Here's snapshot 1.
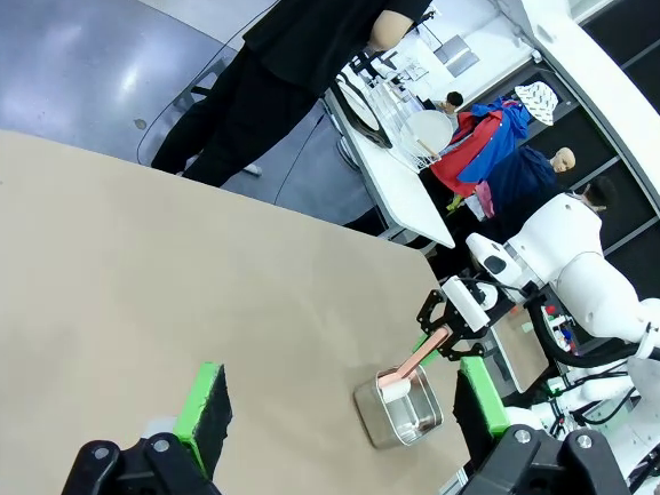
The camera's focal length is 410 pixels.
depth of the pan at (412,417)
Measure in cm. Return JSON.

{"value_cm": 71.6}

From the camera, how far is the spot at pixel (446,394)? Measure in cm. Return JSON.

{"value_cm": 88.0}

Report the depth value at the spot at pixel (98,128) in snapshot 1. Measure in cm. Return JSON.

{"value_cm": 171.1}

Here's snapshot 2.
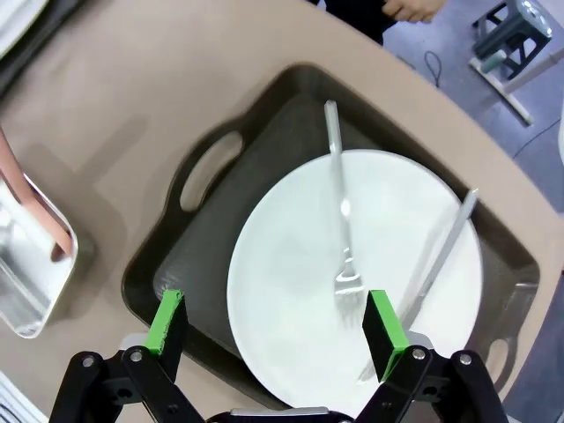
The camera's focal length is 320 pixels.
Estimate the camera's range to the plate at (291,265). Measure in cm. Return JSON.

{"value_cm": 28.1}

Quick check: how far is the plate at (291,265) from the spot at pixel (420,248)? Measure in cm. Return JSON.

{"value_cm": 12.8}

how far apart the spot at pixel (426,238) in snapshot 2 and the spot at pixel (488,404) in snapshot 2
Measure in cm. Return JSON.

{"value_cm": 24.3}

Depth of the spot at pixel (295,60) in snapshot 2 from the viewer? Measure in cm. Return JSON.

{"value_cm": 32.4}

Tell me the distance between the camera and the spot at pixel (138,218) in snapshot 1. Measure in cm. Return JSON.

{"value_cm": 49.2}

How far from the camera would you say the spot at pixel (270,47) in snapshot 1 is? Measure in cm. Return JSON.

{"value_cm": 114.6}

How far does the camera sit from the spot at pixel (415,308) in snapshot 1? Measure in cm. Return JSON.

{"value_cm": 99.9}

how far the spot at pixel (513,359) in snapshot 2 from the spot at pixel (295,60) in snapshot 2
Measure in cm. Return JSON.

{"value_cm": 44.2}

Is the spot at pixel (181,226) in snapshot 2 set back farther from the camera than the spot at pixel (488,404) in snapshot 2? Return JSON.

{"value": true}

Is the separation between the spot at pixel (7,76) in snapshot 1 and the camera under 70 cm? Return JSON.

{"value": false}

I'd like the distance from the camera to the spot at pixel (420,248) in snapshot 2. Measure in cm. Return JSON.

{"value_cm": 29.2}

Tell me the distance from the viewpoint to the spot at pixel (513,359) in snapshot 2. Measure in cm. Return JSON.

{"value_cm": 29.4}

